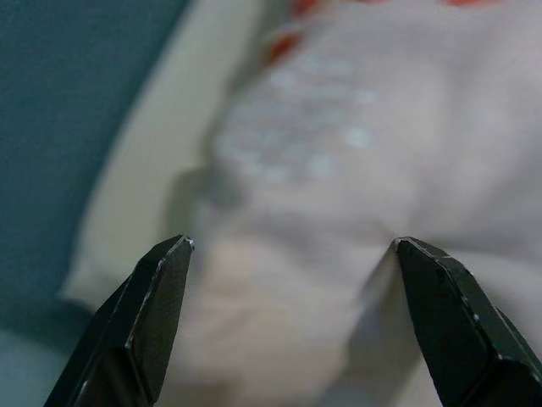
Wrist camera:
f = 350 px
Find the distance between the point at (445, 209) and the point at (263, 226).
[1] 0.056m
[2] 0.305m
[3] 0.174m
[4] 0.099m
[1] 0.056m
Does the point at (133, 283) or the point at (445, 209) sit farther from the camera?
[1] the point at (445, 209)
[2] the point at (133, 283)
[1] the point at (445, 209)
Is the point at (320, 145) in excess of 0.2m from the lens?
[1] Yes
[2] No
[2] No
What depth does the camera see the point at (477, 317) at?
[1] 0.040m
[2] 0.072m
[2] 0.072m
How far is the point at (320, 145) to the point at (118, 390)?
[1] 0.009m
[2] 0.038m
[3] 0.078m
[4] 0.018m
[3] 0.078m
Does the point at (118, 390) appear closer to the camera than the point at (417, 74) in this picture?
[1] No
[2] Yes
[2] Yes
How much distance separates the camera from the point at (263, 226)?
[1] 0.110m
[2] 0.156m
[1] 0.110m
